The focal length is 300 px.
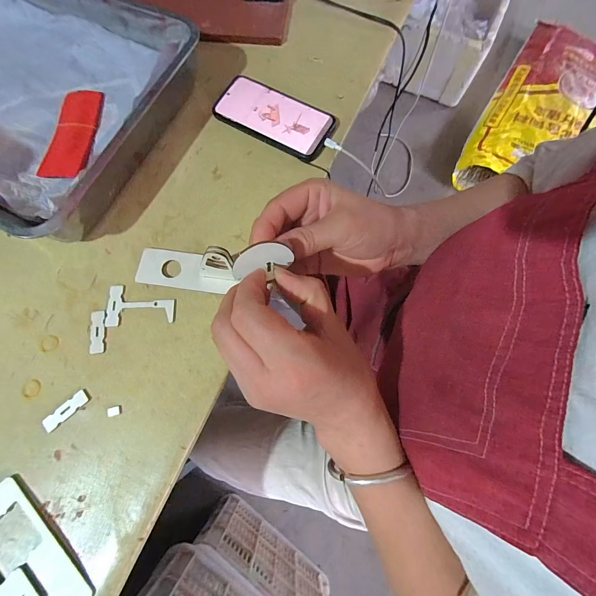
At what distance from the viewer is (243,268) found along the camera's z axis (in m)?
0.219

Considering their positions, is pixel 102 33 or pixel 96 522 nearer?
pixel 96 522

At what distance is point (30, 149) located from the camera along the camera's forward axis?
411mm

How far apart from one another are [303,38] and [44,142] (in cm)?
41.0

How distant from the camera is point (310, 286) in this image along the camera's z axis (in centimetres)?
20.3

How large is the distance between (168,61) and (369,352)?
18.48 inches

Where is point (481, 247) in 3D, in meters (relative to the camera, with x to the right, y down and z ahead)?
(0.140, -0.038, 0.231)

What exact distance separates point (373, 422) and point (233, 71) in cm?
52.4

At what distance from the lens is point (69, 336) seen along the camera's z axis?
0.349 metres

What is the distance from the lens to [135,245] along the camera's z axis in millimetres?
379

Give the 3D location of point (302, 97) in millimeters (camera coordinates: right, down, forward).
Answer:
(7, -287, 433)

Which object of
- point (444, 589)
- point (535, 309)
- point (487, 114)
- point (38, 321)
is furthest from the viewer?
point (487, 114)

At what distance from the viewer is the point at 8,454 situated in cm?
31.6

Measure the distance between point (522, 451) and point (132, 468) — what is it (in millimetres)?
340

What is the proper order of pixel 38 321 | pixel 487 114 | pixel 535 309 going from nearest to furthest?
1. pixel 535 309
2. pixel 38 321
3. pixel 487 114

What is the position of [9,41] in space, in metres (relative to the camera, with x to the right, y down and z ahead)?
(-0.440, -0.391, 0.461)

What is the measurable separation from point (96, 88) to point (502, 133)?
4.539 ft

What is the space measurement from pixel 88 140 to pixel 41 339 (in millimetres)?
275

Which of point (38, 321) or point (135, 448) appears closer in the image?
point (135, 448)

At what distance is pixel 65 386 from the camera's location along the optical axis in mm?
333

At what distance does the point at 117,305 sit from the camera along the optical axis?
0.357m

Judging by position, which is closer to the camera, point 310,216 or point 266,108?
point 310,216

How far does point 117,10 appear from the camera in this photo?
16.44 inches
